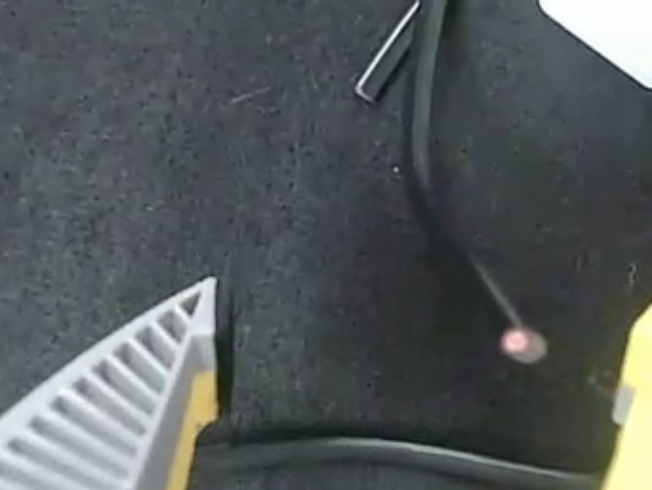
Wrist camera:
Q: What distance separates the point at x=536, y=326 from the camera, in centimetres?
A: Around 16.4 centimetres.
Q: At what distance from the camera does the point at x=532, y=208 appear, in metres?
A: Somewhere near 0.162 metres.
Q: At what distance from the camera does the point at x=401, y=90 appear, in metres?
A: Estimated at 0.160 metres.
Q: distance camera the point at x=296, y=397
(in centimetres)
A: Approximately 16.4 centimetres.
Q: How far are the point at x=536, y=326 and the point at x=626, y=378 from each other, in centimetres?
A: Roughly 5.4 centimetres in a straight line.
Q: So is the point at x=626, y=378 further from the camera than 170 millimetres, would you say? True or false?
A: False.
